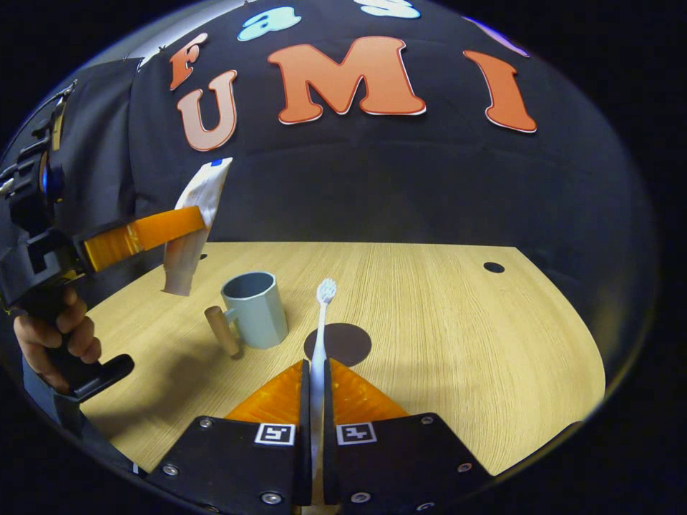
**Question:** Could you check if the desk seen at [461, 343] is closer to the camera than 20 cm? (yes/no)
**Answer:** no

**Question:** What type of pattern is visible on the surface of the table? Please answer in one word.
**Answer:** Woodgrain

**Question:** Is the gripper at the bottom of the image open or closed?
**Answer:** Closed on an object.

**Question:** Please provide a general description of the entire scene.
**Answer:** A wide-angle view shows a light wooden table in front of a dark backdrop decorated with large colorful letters. A pale mug with a brown handle stands on the table, and a gripper at the bottom of the view holds a toothbrush. On the left, a hand operates another gripper with orange fingers that holds a whitish tube.

